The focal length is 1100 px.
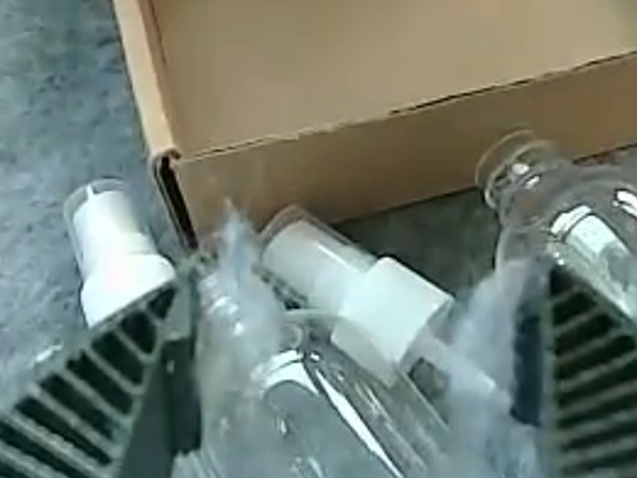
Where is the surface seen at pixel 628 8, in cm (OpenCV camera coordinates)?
(8.0, -6.0, 28.8)

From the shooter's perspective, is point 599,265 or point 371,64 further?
point 371,64

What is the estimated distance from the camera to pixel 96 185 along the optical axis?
0.27 meters

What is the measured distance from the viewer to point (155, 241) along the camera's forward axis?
0.871ft

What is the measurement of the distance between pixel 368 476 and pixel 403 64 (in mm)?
108

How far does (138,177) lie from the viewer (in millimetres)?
276

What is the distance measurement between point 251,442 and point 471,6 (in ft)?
0.43

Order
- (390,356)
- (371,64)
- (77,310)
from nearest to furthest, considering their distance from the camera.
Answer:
(390,356), (77,310), (371,64)

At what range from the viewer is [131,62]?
243 mm

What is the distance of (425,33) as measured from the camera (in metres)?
0.29

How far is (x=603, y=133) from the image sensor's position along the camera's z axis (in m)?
0.26

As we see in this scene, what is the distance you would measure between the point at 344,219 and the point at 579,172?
57 millimetres

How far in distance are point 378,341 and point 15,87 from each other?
13.1 cm

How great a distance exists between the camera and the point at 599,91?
0.25 metres

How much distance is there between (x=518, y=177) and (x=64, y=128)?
0.12 metres

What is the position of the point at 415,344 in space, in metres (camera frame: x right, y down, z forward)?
(0.020, 0.021, 0.232)

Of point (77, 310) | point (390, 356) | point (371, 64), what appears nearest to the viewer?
point (390, 356)

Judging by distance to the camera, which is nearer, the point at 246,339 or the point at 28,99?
the point at 246,339

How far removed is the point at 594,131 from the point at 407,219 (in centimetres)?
4.7

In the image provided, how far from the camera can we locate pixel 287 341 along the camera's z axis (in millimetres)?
245

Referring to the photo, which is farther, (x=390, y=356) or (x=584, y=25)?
(x=584, y=25)

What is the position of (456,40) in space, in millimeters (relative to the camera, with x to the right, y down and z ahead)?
(36, -52, 288)

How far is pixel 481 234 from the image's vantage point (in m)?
0.26
